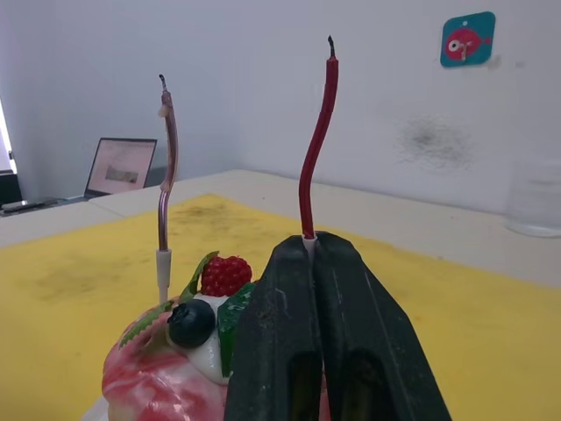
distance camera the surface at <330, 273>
7.5 cm.

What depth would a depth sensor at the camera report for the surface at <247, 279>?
13.4 cm.

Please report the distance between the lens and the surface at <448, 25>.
52.7 cm.

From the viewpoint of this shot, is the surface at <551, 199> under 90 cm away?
Yes.

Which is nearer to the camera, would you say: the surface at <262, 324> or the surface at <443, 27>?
The surface at <262, 324>.

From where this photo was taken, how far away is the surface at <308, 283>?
7.1 cm.

